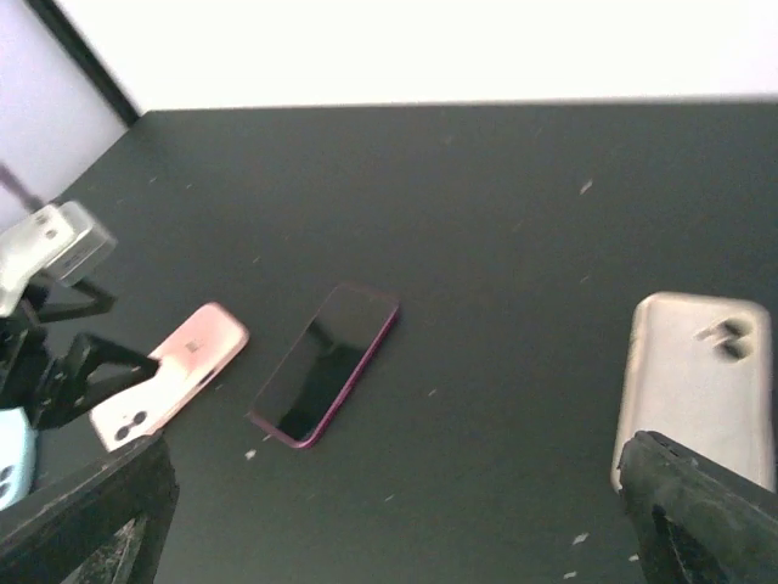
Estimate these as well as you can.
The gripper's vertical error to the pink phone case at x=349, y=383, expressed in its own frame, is 16 cm down.
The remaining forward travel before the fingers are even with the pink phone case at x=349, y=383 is 24 cm.
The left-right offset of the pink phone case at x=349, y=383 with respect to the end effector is 4 cm left.
